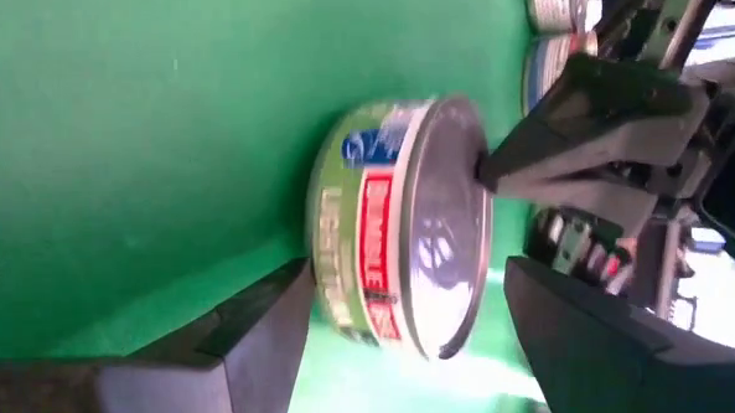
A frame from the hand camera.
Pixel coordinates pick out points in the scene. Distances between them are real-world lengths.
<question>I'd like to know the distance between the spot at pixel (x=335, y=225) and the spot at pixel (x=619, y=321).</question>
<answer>Around 6.5 centimeters.</answer>
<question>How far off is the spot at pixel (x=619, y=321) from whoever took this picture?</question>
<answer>Estimated at 6.7 centimeters.</answer>
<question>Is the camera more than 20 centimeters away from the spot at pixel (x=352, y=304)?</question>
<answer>No.</answer>
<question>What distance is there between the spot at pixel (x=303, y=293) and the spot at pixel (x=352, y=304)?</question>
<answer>1.7 centimeters</answer>
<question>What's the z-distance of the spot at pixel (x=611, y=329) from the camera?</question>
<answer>6.5 centimeters.</answer>
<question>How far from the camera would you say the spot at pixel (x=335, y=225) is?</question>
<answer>Approximately 10.5 centimeters.</answer>
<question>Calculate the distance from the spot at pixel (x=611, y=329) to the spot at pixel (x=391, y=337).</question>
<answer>Around 5.6 centimeters, point to point.</answer>
